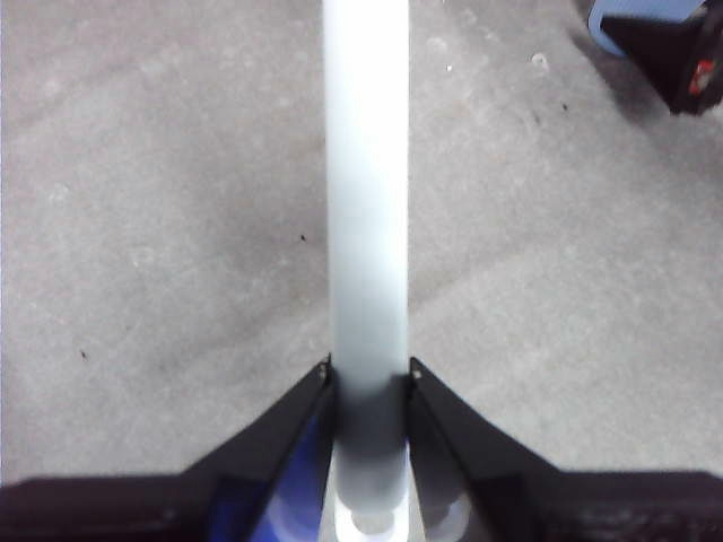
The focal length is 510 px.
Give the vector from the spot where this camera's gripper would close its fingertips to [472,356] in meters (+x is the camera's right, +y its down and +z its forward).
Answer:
(0.064, 0.025, 0.184)

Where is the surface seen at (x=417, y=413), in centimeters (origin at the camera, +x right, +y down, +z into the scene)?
(1.0, 3.1, 11.0)

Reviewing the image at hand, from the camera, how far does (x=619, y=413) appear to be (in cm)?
31.1

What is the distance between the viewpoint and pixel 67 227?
329mm

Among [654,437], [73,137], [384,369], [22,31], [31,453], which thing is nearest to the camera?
[384,369]

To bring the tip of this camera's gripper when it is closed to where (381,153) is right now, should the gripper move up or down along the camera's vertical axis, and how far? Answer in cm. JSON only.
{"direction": "up", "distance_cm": 5.2}

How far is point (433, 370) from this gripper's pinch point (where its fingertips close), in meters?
0.187

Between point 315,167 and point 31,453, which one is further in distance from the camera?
point 315,167

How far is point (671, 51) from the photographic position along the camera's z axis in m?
0.344

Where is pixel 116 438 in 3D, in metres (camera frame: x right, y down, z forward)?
(-0.142, 0.094, 0.289)

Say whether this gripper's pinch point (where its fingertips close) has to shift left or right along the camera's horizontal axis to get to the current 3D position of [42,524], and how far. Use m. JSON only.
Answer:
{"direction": "left", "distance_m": 0.033}

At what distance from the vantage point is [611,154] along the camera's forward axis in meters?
0.371

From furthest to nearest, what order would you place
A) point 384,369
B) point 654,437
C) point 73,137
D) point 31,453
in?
point 73,137 → point 654,437 → point 31,453 → point 384,369

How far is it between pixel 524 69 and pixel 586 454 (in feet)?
0.909

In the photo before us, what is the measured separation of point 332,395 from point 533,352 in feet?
0.757

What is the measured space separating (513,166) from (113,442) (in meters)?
0.307

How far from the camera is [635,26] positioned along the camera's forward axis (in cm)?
36.3

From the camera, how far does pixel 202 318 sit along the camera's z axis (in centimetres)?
31.4

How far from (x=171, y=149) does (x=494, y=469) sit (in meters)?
0.332

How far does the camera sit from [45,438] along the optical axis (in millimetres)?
287

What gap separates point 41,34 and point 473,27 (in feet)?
1.064

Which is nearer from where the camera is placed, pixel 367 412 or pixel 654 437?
pixel 367 412

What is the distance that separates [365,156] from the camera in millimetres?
107

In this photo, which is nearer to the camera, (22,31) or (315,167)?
(315,167)

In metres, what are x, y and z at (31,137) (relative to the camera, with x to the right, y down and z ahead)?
(-0.229, -0.091, 0.348)

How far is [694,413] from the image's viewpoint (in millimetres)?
313

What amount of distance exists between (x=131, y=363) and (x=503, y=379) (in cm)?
22.2
